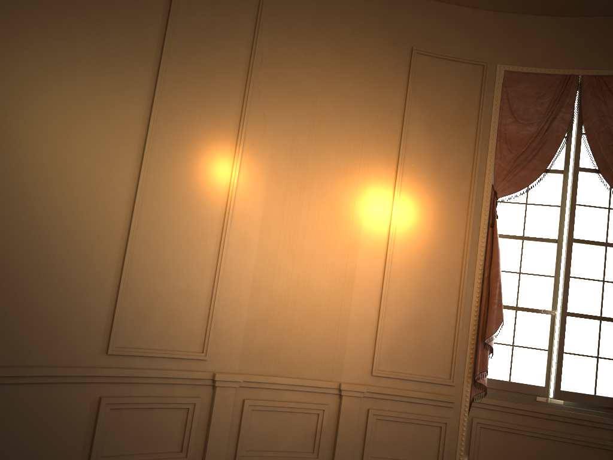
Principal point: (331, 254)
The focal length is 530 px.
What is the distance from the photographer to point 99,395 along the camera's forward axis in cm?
329

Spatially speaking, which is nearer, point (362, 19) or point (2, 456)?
point (2, 456)

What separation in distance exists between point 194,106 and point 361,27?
168cm

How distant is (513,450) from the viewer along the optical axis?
4447mm

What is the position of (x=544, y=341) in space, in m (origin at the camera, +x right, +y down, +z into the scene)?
(1.82, 0.74, 4.52)

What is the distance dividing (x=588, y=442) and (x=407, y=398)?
1516 millimetres

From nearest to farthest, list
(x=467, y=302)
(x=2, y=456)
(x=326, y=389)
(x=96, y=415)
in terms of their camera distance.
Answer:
(x=2, y=456)
(x=96, y=415)
(x=326, y=389)
(x=467, y=302)

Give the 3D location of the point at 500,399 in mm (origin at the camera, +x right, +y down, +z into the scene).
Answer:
(1439, 1226, 4502)

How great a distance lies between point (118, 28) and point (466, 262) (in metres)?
3.09

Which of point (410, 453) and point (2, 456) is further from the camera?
point (410, 453)

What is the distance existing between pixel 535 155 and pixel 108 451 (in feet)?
12.9

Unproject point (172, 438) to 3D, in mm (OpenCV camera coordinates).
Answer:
(-1079, 1251, 3620)

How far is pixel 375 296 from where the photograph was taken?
14.3 ft

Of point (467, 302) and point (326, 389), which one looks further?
point (467, 302)

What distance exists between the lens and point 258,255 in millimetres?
4002

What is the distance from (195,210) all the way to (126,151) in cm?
60

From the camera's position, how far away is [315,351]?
13.7 ft

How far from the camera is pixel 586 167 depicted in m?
4.55

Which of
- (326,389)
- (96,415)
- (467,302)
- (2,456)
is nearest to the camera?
(2,456)

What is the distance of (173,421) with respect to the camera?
362 cm

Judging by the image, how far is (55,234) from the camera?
3064 mm

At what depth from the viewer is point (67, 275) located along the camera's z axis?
3127mm

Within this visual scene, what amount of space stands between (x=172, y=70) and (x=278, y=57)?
0.90 metres
